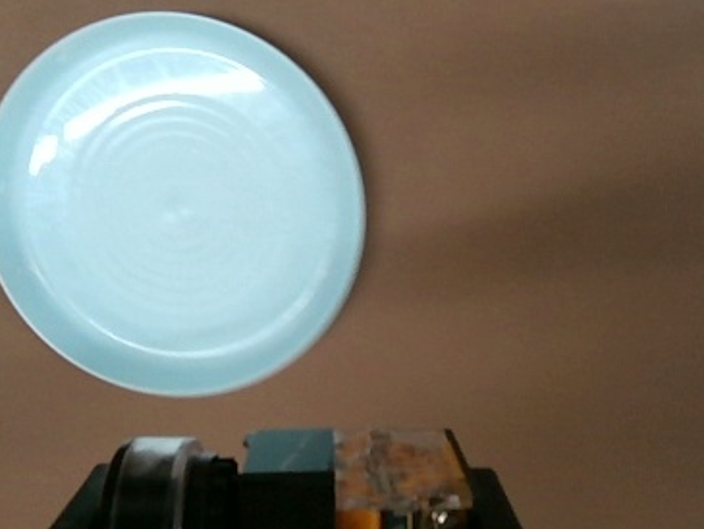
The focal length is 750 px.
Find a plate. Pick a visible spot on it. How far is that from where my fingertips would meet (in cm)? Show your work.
Where the fingertips would meet: at (294, 522), depth ~ 16.4 cm
Plate: at (174, 201), depth ~ 36.7 cm
Ahead = object depth - fingertip depth = 36.7 - 16.4 = 20.3 cm
Right of the fingertips ~ -7.2 cm
Down from the fingertips ~ -8.1 cm
Straight-line distance = sqrt(ahead**2 + right**2 + down**2) = sqrt(20.3**2 + (-7.2)**2 + (-8.1)**2) = 23.0 cm
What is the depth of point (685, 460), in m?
0.39
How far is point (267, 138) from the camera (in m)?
0.36
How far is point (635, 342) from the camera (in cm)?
37.9
